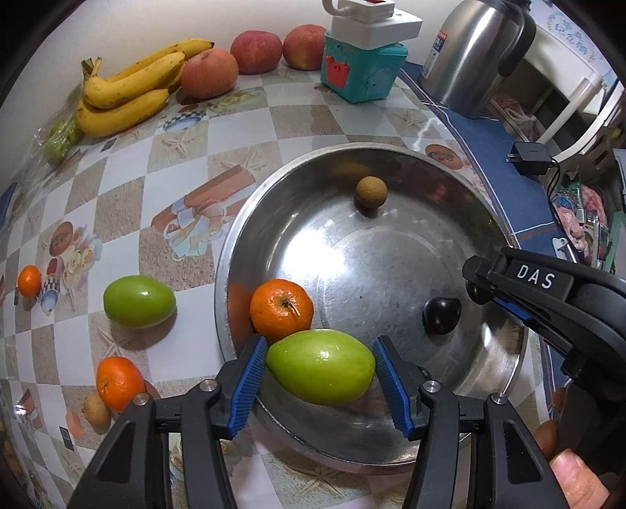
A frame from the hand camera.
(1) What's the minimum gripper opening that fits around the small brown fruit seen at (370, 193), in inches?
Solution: 0.9 in
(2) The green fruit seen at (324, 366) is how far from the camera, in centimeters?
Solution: Somewhere near 9.7 cm.
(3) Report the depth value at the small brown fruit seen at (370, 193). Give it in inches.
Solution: About 6.5 in.
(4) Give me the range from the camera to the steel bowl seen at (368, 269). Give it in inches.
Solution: Maybe 6.6 in.
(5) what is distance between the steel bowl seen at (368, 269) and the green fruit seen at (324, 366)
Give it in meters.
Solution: 0.090 m
